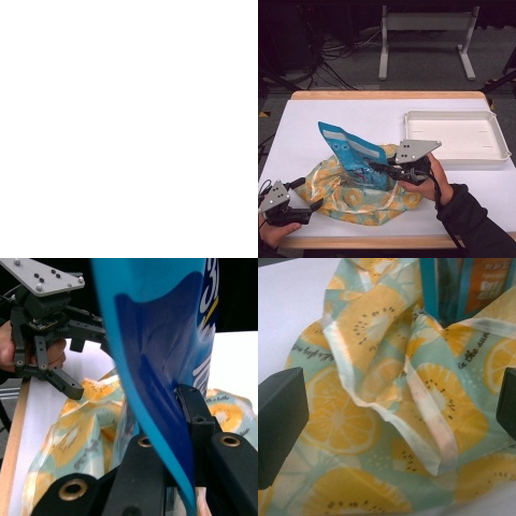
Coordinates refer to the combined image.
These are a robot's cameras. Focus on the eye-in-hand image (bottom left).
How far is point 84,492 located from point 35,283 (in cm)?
24.3

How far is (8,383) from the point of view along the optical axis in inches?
53.33

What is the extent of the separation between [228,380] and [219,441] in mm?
335

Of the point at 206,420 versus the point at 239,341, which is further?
the point at 239,341

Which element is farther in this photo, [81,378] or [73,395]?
[81,378]

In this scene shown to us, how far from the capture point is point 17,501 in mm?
239

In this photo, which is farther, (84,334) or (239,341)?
(239,341)

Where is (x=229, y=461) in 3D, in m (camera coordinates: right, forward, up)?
(0.027, 0.059, -0.020)

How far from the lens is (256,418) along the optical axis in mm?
223

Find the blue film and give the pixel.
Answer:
(165, 366)

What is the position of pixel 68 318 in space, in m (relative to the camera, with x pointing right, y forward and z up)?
(-0.075, 0.301, 0.085)

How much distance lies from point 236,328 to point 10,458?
4.330ft

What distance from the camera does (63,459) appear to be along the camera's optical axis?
0.710 ft

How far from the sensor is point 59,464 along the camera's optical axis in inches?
8.50

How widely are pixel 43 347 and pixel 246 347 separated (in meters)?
0.379

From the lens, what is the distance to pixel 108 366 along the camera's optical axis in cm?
39.2

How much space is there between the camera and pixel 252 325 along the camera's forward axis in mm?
1278

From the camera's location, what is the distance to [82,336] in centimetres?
30.5
